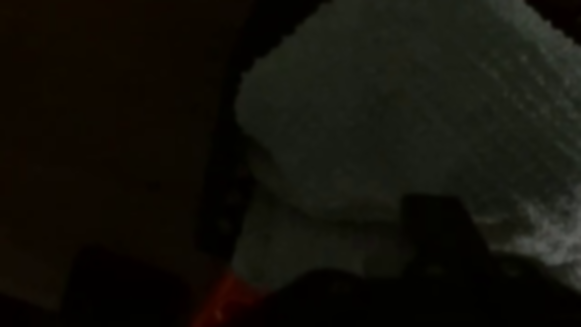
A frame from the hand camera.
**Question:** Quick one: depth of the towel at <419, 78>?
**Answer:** 18cm

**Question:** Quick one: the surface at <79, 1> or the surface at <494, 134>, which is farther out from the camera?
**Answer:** the surface at <79, 1>

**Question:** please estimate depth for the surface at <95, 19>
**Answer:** 35cm

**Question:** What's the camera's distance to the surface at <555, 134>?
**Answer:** 18cm

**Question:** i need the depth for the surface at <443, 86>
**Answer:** 18cm

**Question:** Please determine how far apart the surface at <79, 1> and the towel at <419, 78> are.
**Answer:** 22cm

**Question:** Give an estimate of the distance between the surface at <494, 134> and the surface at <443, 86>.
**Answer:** 2cm

